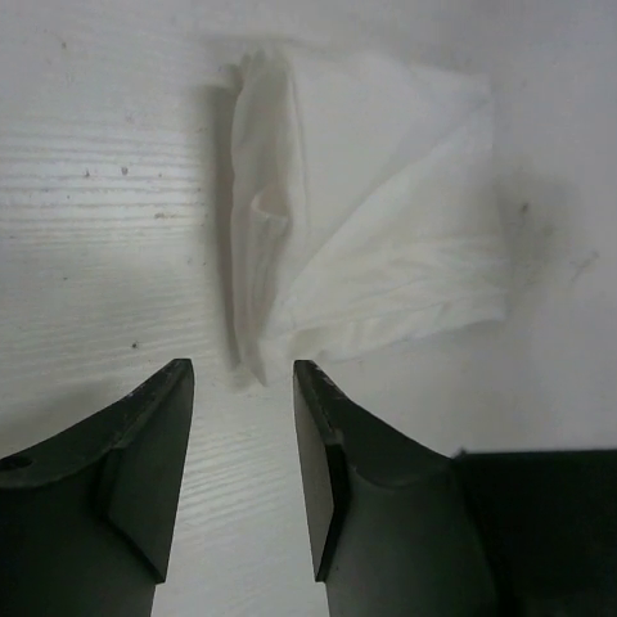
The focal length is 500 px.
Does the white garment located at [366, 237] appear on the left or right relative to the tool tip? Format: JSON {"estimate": "right"}
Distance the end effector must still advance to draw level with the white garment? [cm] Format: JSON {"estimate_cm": 8.1}
